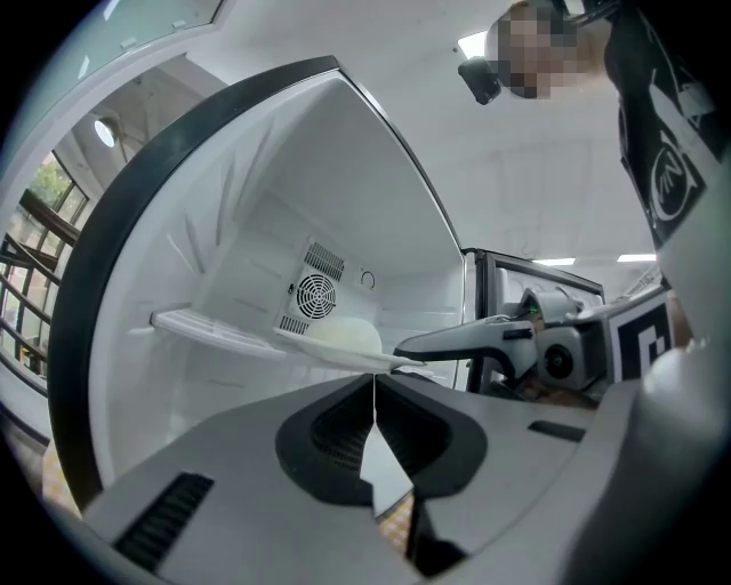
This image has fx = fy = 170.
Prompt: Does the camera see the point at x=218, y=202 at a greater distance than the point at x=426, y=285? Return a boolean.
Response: false

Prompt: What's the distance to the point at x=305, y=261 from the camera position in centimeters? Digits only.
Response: 29.9

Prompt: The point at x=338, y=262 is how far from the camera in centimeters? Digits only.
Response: 35.5

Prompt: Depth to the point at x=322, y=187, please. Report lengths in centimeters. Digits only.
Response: 23.5

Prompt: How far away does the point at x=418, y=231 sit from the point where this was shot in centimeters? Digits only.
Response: 28.8

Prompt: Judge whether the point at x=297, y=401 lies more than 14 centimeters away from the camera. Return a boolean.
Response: false

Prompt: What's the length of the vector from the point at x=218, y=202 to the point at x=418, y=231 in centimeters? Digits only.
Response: 28.0

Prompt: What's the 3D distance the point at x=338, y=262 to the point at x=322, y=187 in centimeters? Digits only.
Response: 15.4

